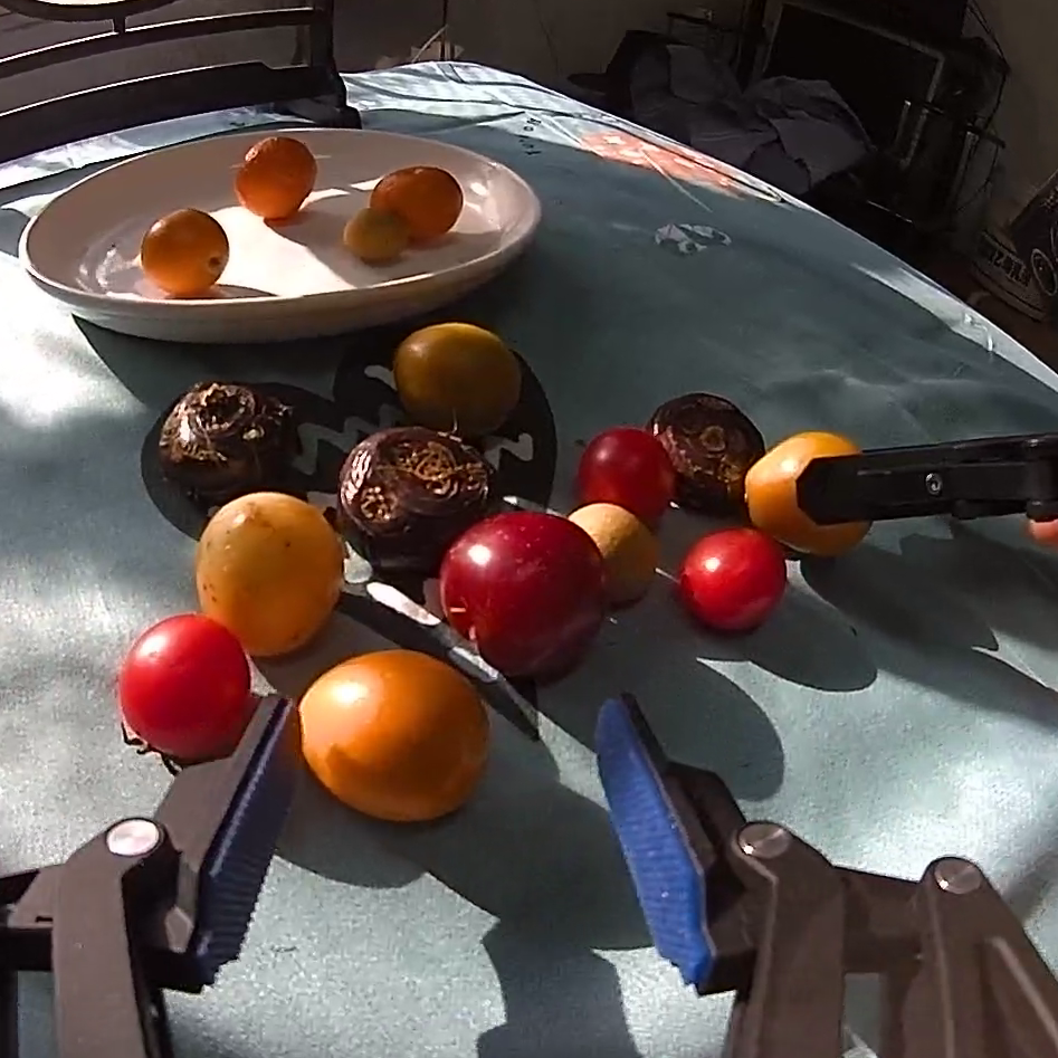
If the image's left-right axis were kept as is, which side of the red fruit @ (x=524, y=575) would the small red tomato @ (x=182, y=677) be on: left or right? left
To grab the orange fruit @ (x=393, y=732) from the side while staying clear of the small red tomato @ (x=182, y=677), approach from its right or left side, camera's view? right
